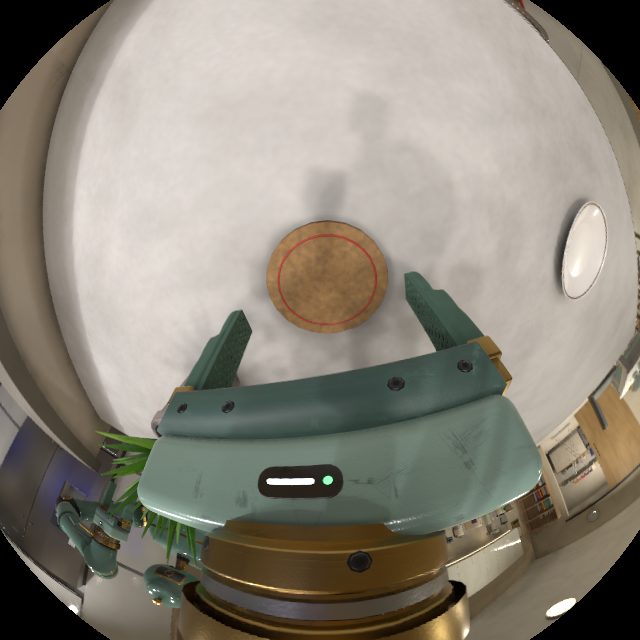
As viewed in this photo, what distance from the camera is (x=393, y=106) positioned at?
0.344 feet

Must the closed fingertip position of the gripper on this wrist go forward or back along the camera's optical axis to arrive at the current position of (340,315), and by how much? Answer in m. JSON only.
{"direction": "forward", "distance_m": 0.039}

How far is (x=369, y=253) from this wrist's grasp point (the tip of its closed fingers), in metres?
0.052

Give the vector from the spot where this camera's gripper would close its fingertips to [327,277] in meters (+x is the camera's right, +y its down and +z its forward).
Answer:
(0.004, -0.021, 0.020)

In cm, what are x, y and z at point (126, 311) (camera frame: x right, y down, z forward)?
(-22.0, -1.0, 19.7)

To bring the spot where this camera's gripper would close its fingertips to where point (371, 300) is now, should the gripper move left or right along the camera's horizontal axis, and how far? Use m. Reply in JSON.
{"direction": "right", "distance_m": 0.039}

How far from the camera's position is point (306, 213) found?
152mm

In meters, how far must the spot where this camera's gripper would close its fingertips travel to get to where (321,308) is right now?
0.035

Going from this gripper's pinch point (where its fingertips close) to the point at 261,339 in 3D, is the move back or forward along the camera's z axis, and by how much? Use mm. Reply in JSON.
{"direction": "forward", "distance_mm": 62}

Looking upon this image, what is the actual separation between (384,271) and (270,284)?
3.49 inches

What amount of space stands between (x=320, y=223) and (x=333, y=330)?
9.1 cm

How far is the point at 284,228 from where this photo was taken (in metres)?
0.158

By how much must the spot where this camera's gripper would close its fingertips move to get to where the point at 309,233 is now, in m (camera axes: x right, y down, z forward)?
(-0.009, -0.050, 0.002)

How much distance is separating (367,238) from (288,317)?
90 mm

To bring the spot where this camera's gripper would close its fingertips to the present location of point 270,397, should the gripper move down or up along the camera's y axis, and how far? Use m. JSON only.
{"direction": "down", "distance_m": 0.034}

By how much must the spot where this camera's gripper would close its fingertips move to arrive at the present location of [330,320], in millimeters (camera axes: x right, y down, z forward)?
(7, 11, 42)

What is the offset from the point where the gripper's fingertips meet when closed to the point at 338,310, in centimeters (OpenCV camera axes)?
(1.3, 0.3, 3.6)

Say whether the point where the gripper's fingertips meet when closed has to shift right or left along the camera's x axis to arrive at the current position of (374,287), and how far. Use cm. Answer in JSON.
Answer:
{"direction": "right", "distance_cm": 4.1}

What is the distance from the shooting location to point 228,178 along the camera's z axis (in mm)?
136

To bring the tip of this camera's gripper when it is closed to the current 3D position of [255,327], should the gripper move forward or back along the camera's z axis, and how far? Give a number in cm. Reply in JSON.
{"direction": "forward", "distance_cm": 5.5}
